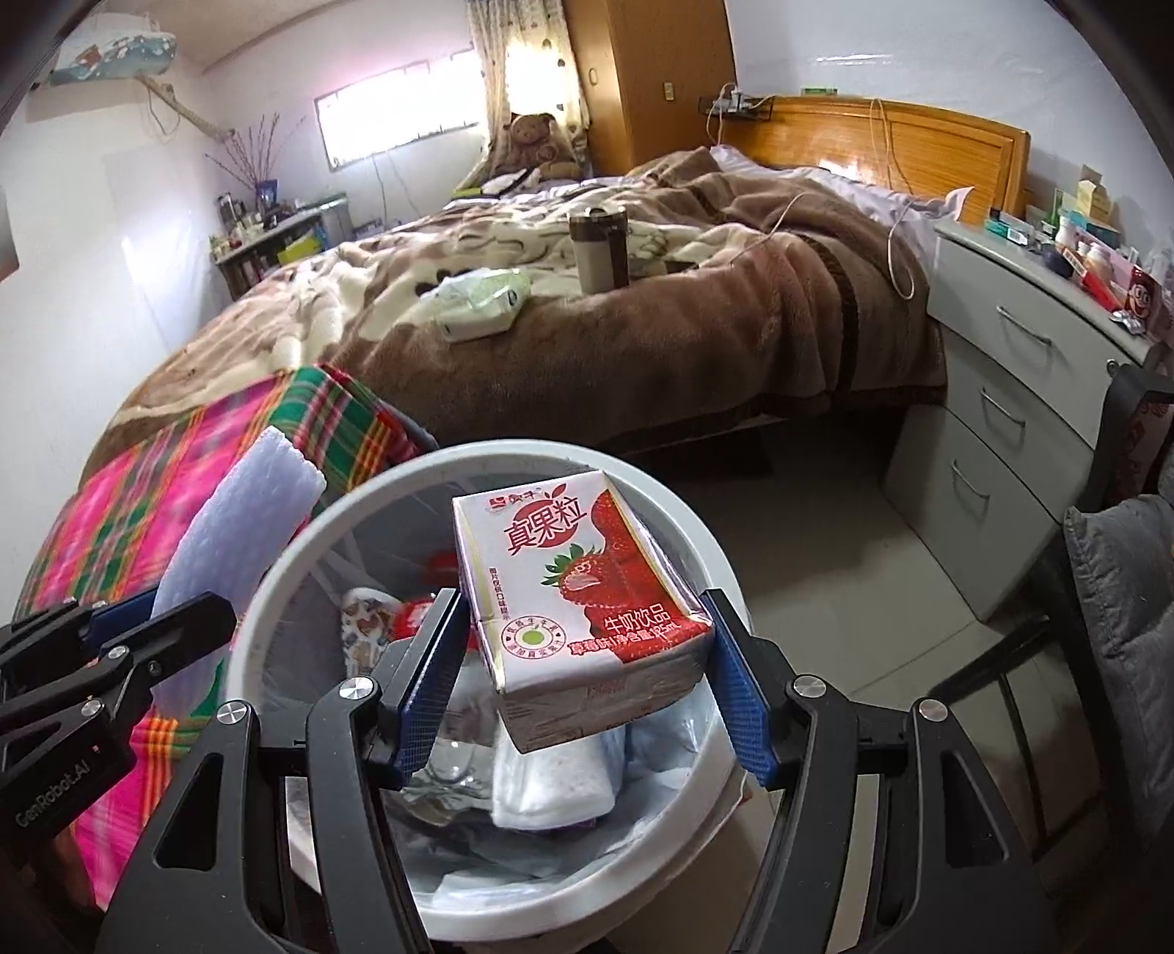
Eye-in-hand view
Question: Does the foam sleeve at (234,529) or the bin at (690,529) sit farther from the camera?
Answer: bin

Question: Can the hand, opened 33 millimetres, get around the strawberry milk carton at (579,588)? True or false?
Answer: False.

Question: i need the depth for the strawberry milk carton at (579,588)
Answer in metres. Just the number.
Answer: 0.107

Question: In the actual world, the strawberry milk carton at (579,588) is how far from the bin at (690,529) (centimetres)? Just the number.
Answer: 9.3

